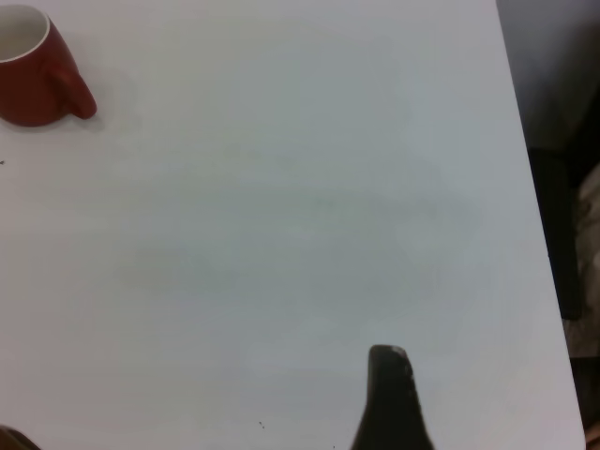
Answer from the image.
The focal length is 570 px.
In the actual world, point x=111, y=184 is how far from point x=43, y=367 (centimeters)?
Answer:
17.8cm
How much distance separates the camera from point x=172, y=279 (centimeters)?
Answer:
49.9cm
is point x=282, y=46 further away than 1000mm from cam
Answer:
no
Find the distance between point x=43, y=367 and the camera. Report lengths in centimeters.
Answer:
45.8cm
